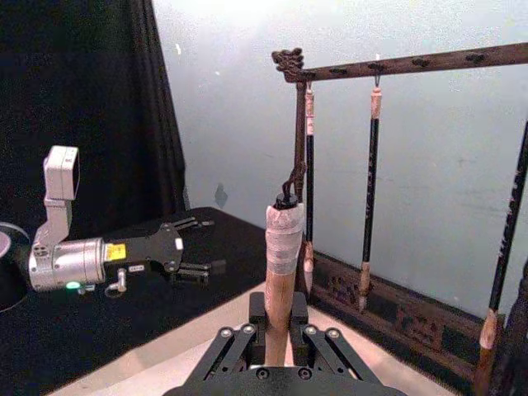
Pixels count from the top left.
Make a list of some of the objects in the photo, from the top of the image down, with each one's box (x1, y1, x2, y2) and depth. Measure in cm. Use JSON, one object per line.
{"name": "black curtain", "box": [0, 0, 185, 238], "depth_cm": 85.9}
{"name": "dark wooden brush rack", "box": [271, 43, 528, 394], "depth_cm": 32.1}

